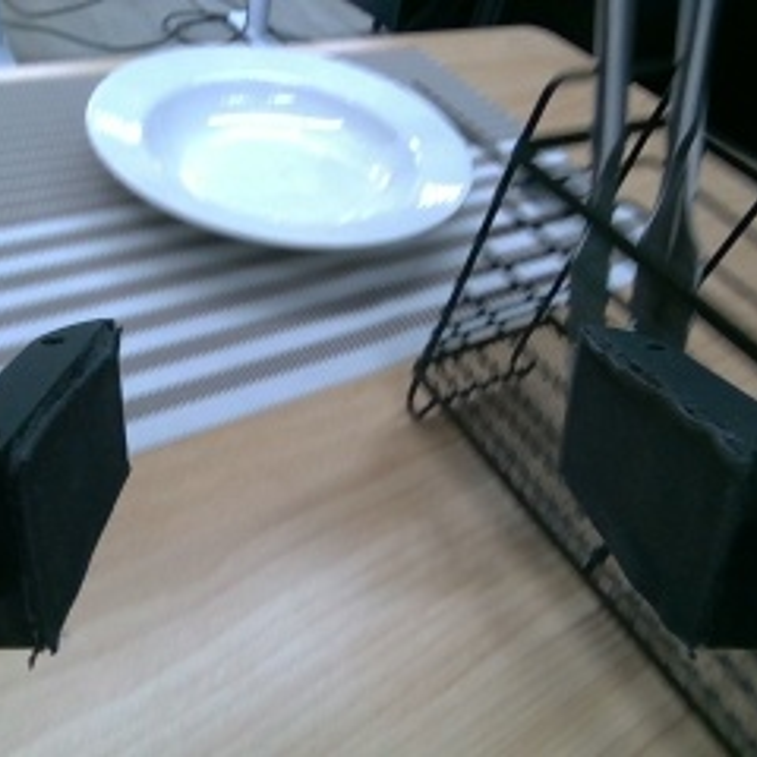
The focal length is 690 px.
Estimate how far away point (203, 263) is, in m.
0.34
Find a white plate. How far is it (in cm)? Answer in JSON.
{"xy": [266, 140], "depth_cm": 41.7}
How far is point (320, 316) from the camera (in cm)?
32.4
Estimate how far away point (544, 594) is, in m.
0.24
